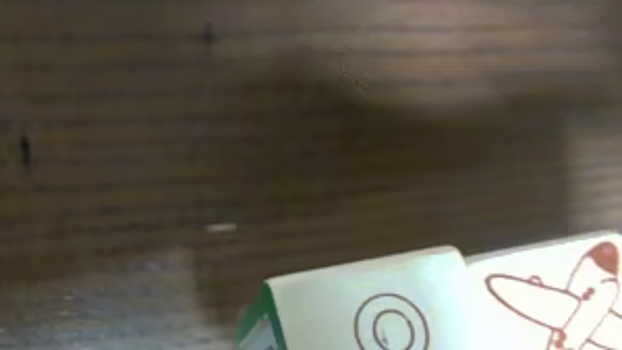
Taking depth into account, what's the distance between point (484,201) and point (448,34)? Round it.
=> 4 cm
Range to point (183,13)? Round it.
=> 12 cm
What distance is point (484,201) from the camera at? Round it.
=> 15 cm
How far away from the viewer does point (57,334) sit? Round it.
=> 11 cm
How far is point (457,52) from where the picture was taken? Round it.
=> 15 cm
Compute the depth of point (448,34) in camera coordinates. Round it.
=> 15 cm
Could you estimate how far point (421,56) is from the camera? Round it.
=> 15 cm
